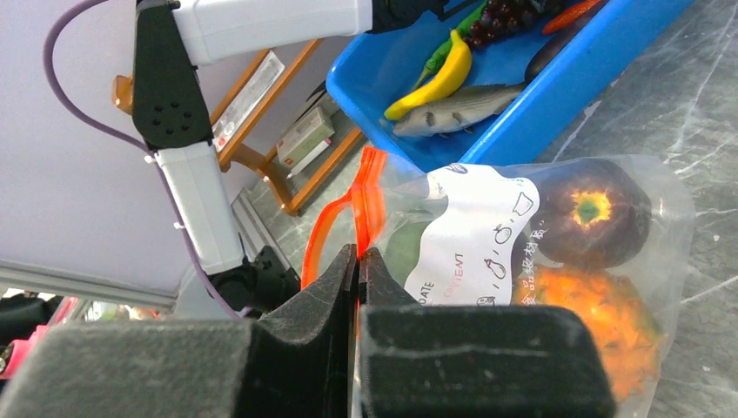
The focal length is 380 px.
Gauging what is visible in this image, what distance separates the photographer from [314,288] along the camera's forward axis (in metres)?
0.103

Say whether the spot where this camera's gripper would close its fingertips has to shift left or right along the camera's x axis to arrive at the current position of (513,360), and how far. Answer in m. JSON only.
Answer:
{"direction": "right", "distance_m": 0.017}

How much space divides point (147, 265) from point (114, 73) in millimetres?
397

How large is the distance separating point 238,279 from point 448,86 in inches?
15.63

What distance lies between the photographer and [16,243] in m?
0.637

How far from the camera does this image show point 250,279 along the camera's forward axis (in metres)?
0.532

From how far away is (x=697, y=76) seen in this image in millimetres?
371

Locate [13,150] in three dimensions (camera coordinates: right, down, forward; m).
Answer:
(-0.556, -0.087, 0.574)

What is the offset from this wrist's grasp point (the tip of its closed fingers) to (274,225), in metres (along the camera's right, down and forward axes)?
(-0.185, 0.015, 0.562)

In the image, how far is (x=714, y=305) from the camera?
304 mm

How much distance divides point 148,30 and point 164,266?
0.658m

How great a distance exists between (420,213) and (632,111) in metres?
0.369

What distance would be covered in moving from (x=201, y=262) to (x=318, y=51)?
42.0 centimetres

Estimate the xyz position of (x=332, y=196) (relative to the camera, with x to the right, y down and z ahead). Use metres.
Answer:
(-0.074, -0.018, 0.640)

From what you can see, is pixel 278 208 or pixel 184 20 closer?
pixel 184 20

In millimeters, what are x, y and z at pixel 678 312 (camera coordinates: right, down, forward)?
(252, 87, 311)

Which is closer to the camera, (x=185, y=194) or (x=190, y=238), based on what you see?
(x=185, y=194)

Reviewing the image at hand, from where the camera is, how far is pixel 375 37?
541mm

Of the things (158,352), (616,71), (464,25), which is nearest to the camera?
(158,352)

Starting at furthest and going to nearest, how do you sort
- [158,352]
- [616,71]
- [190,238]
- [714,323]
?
[190,238]
[616,71]
[714,323]
[158,352]

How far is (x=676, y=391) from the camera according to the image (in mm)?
299

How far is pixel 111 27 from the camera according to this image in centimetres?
57.2

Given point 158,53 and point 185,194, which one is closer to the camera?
point 158,53

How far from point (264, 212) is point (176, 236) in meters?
0.217

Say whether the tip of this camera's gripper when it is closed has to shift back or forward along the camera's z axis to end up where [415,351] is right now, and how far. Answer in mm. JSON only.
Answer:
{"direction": "back", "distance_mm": 116}

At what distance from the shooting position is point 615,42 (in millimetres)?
354

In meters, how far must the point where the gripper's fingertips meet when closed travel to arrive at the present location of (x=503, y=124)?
0.242
